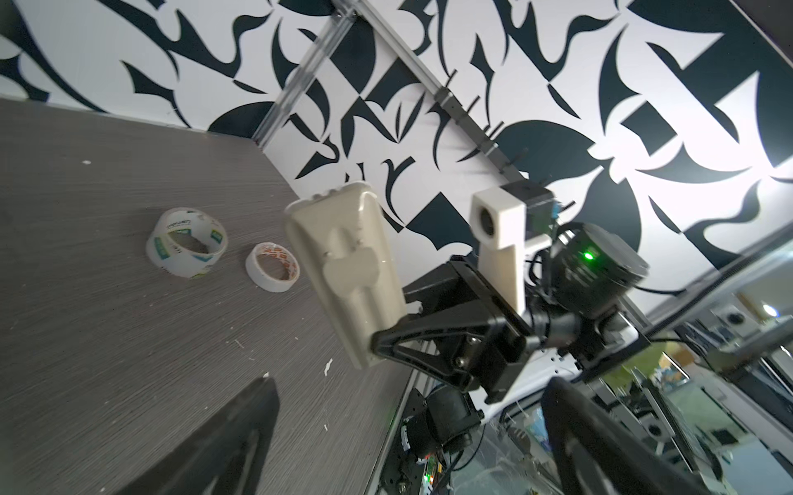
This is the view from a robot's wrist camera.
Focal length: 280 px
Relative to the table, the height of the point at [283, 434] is 0.0 centimeters.
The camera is 38.5 centimeters above the table.
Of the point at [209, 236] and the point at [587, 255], the point at [209, 236] is lower.
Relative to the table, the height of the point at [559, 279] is 37.6 centimeters.
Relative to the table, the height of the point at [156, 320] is 0.0 centimeters.
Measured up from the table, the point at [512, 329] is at 33.5 centimeters.
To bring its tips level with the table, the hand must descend 32.1 centimeters.
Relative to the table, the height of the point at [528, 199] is 39.5 centimeters.
